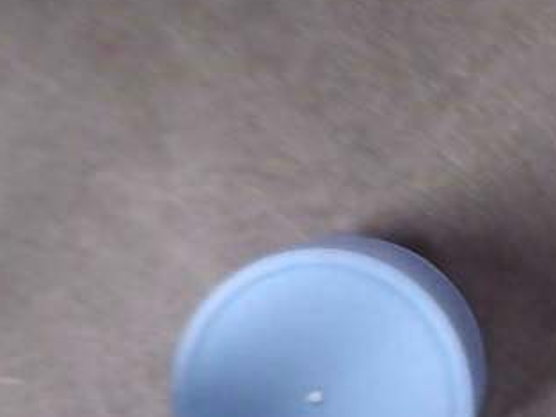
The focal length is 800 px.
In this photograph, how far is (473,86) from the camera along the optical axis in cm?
25.9

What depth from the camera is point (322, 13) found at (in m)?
0.27

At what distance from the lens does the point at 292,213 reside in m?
0.26

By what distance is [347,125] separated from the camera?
0.860 ft

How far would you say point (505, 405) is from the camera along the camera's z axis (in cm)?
24.3

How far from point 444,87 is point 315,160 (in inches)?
1.81

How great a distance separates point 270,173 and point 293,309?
4.70 inches

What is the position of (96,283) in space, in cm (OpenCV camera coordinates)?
(-6.1, 2.5, 26.5)

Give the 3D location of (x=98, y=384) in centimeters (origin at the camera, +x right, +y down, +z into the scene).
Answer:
(-6.0, 5.8, 26.0)

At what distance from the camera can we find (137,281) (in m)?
0.26

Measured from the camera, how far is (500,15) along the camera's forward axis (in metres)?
0.26

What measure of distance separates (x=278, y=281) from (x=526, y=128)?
13.6 centimetres

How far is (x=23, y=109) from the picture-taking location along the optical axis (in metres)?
0.28

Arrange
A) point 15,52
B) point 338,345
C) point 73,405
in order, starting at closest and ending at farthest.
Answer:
1. point 338,345
2. point 73,405
3. point 15,52

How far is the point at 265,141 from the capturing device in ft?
0.87

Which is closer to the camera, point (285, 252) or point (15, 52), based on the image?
point (285, 252)

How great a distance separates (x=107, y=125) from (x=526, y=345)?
153 millimetres

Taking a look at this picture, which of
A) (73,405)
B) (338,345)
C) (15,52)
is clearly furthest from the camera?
(15,52)

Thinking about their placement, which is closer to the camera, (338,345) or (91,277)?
(338,345)

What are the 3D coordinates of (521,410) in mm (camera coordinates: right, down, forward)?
(73, 61, 242)

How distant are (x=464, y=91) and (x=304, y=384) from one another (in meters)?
0.14

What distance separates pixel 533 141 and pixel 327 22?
75mm
